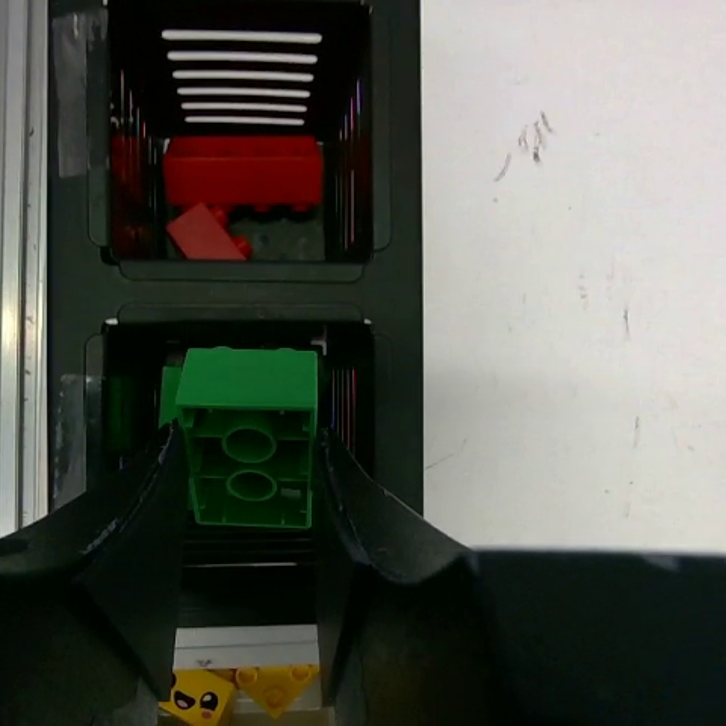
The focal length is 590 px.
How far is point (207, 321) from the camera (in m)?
0.17
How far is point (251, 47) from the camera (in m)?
0.19
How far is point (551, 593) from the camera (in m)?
0.03
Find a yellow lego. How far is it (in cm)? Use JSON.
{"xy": [273, 687], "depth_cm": 25.2}
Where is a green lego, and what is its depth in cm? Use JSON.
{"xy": [245, 401], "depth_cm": 13.2}
